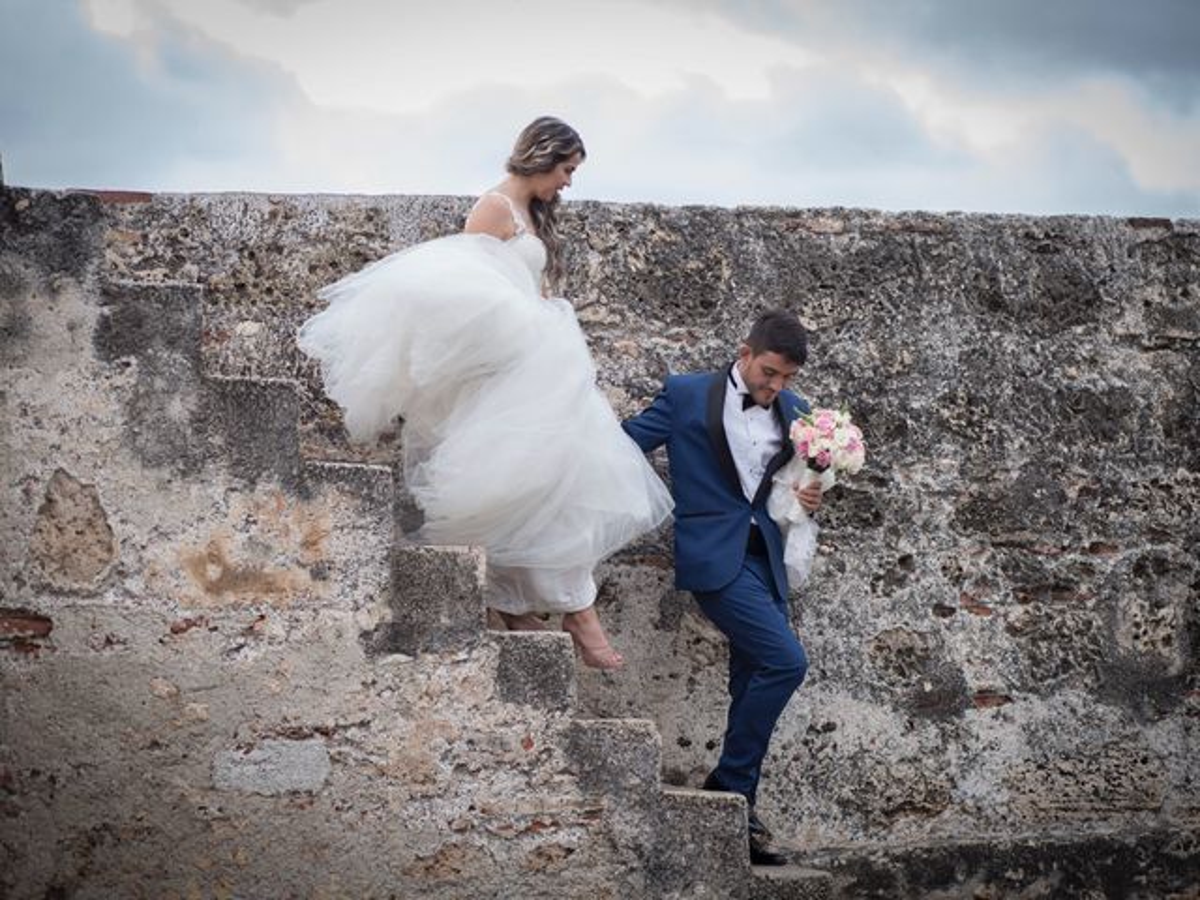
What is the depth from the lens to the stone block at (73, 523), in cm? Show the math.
Edges: (62, 468), (62, 591)
Actual size across the line of sight ≈ 37.8 cm
Size in the image = 591 − 468 = 123 px
Focal length ≈ 1720 px
Depth = focal length × actual size / size in the image = 1720 × 37.8 / 123 = 528.6 cm
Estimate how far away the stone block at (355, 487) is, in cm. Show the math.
Edges: (302, 479), (394, 488)
Actual size across the line of sight ≈ 29.1 cm
Size in the image = √((394 − 302)² + (488 − 479)²) = 92 px
Depth = focal length × actual size / size in the image = 1720 × 29.1 / 92 = 544.0 cm
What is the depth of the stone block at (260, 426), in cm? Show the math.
Edges: (252, 380), (252, 483)
Actual size across the line of sight ≈ 32.4 cm
Size in the image = 483 − 380 = 103 px
Depth = focal length × actual size / size in the image = 1720 × 32.4 / 103 = 541.0 cm
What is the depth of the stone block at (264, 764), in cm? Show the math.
Edges: (211, 772), (331, 765)
Actual size across the line of sight ≈ 37.6 cm
Size in the image = √((331 − 211)² + (772 − 765)²) = 120 px
Depth = focal length × actual size / size in the image = 1720 × 37.6 / 120 = 538.9 cm
